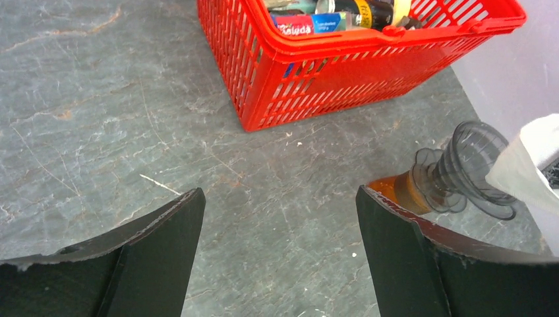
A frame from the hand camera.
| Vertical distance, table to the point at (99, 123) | 0.0 centimeters. |
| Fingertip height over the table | 27.9 centimeters. |
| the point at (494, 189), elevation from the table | 21.4 centimeters. |
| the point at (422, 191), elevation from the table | 13.5 centimeters. |
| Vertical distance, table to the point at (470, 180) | 20.4 centimeters. |
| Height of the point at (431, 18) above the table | 13.6 centimeters. |
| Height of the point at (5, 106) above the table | 0.0 centimeters. |
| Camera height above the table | 41.6 centimeters. |
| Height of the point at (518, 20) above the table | 24.0 centimeters. |
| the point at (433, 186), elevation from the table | 14.2 centimeters. |
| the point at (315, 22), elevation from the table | 19.1 centimeters. |
